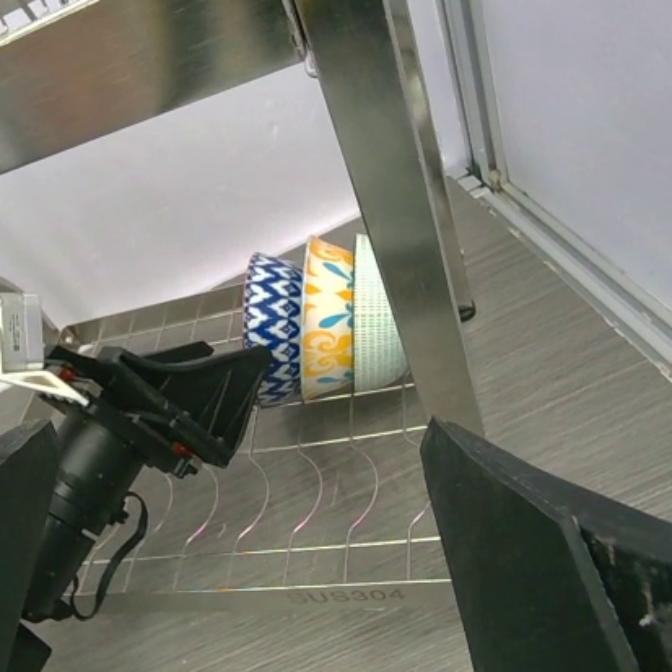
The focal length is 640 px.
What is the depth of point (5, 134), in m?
0.175
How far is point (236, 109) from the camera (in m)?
0.631
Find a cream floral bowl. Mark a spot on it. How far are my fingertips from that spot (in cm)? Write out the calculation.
Where the fingertips would meet: at (237, 435), depth ≈ 14.9 cm
Cream floral bowl: at (326, 360), depth ≈ 42.2 cm
Ahead = object depth − fingertip depth = 42.2 − 14.9 = 27.3 cm
Right of the fingertips ≈ 5.4 cm
Down from the fingertips ≈ -1.7 cm
Distance = √(ahead² + right² + down²) = √(27.3² + 5.4² + (-1.7)²) = 27.9 cm
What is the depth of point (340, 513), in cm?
45.5
